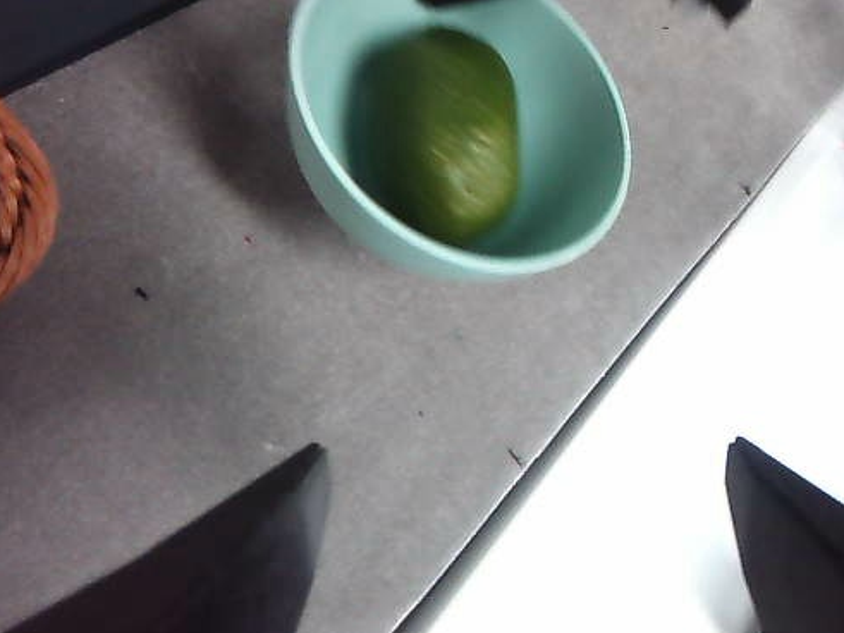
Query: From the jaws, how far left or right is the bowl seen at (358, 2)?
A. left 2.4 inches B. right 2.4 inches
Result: A
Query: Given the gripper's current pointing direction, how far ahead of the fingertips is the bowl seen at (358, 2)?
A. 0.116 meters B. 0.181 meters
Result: B
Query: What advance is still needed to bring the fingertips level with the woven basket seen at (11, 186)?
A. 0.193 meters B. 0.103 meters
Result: B
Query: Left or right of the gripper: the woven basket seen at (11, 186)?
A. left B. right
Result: A
